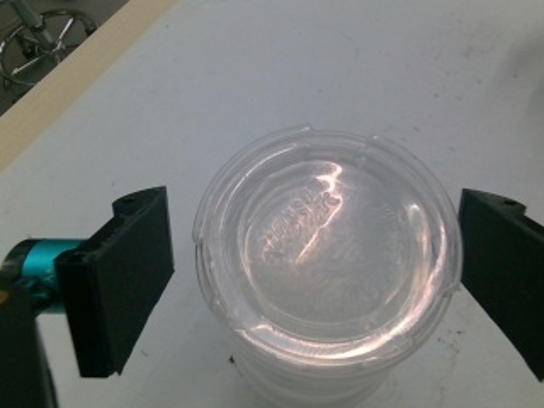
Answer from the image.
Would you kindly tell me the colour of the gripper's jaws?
The gripper's jaws are black.
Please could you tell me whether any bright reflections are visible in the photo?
Yes, there are bright reflections in the photo.
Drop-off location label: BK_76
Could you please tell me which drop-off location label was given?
The drop-off location label given is BK_76.
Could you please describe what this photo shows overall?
A clear plastic container with a round lid stands on a pale tabletop, between the two black jaws of a gripper. The light shines off the lid, which has faint raised markings on it. In the top left corner, past the table's edge, part of a wheeled base can be seen on the floor.
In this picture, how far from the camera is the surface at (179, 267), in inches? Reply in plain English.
The surface at (179, 267) appears at a camera distance of 10 inches.
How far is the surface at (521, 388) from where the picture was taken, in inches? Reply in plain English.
Measured from the camera, the surface at (521, 388) is 8 inches away.
